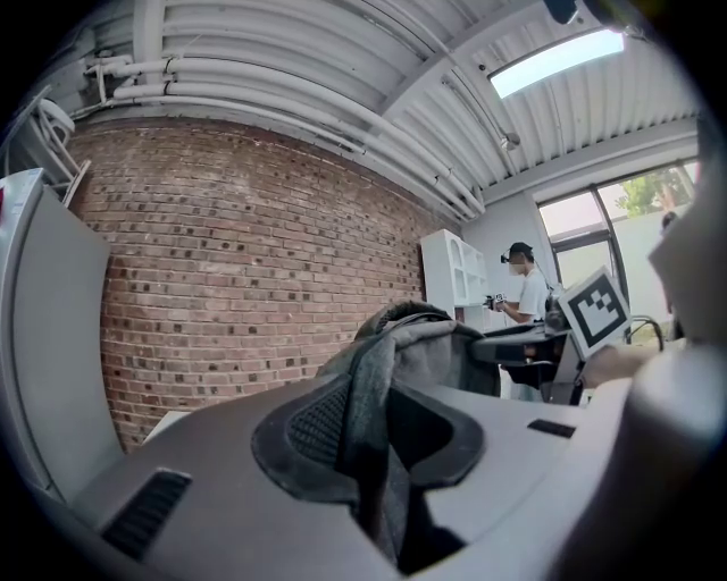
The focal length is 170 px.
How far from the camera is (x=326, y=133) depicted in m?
1.015

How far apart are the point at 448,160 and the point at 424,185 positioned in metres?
0.538

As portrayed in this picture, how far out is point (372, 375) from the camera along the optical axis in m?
0.100

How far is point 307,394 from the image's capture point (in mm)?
76

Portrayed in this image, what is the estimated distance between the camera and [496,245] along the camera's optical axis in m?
2.062

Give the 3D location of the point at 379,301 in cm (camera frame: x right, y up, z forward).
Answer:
(12.1, -8.3, 125.4)

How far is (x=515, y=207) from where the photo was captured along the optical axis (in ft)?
6.017

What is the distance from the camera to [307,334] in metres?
0.915

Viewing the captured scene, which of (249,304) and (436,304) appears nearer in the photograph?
(249,304)

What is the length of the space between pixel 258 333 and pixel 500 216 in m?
3.111

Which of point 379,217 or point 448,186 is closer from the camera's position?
point 379,217

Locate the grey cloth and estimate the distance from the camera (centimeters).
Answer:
(369, 432), 8.4 centimeters

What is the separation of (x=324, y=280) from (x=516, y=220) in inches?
105.63

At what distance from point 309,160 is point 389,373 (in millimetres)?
1504

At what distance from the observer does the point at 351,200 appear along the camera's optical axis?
1.259 metres

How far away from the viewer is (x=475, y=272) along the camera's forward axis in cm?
170.0

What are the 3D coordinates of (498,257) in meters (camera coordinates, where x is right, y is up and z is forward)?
(1.912, 0.473, 2.052)

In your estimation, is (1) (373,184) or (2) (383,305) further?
(1) (373,184)
